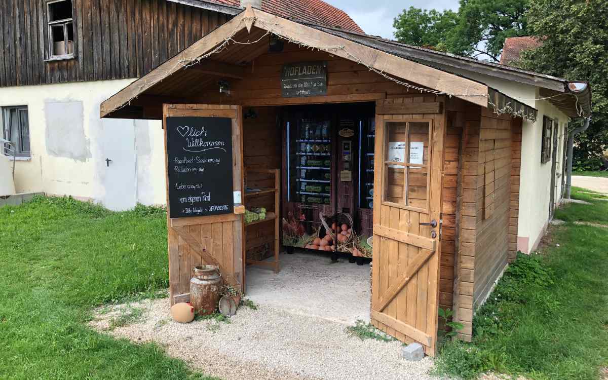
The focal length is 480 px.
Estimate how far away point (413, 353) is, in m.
4.207
